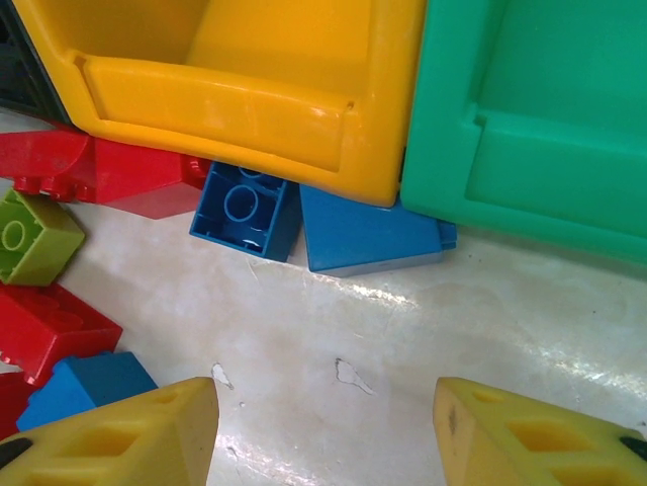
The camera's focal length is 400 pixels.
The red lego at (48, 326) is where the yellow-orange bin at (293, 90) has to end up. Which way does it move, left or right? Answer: left
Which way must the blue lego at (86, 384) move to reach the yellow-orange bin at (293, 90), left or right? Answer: right
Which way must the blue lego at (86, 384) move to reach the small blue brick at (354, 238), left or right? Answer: right
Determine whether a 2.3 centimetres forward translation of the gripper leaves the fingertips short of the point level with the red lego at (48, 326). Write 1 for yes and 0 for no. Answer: 1
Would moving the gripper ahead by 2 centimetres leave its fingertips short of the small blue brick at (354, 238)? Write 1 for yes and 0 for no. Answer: 1
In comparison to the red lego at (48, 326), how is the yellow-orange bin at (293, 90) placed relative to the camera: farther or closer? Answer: closer
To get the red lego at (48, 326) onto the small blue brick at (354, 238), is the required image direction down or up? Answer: up
